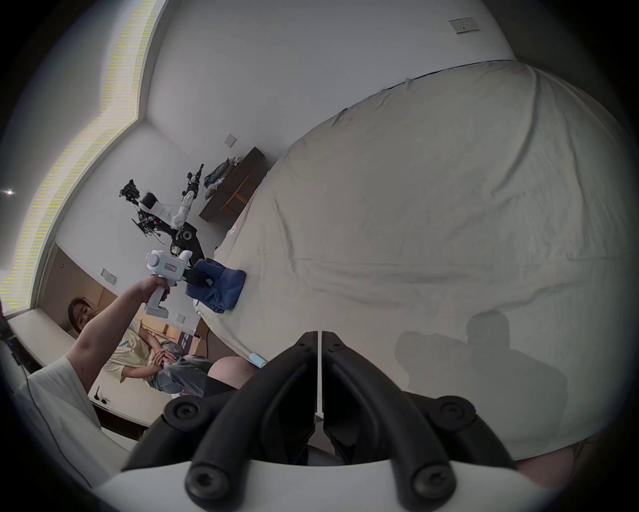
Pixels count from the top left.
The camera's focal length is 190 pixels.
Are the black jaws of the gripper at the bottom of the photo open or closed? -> The gripper is closed or very nearly closed, with its tips together.
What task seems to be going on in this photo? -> Someone seems to be using a hand-held gripper to handle a dark blue cloth item on a covered surface.
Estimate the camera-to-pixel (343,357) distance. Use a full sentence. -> Pixel (343,357) lies at roughly 78 mm from the camera.
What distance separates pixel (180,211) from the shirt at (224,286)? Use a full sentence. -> The straight-line distance between pixel (180,211) and the shirt at (224,286) is 1148 mm.
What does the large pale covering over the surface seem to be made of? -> Cloth fabric
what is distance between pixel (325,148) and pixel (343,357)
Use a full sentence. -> The straight-line distance between pixel (325,148) and pixel (343,357) is 883 mm.
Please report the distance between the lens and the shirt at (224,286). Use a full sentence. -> The depth of the shirt at (224,286) is 535 mm.
